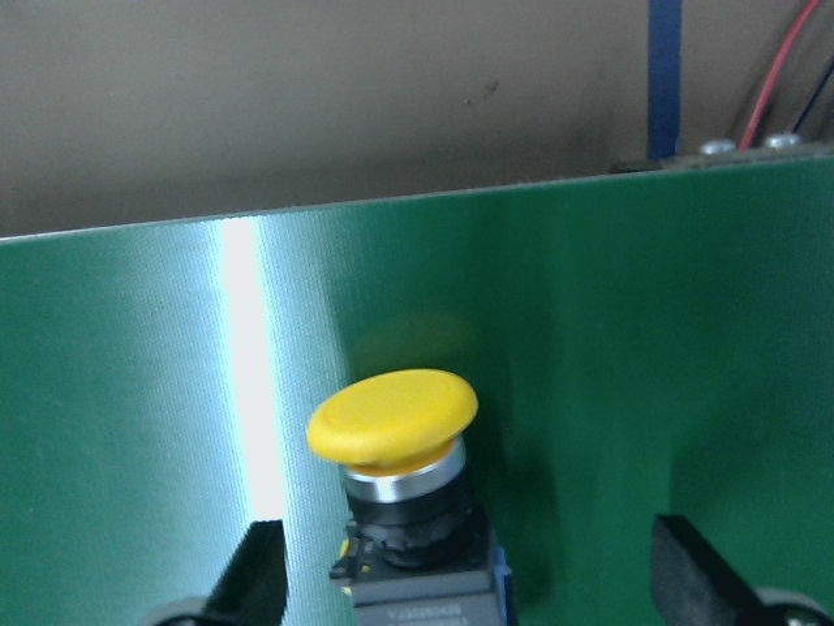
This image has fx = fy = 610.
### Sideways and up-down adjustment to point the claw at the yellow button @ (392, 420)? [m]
0.02 meters left and 0.04 meters up should do it.

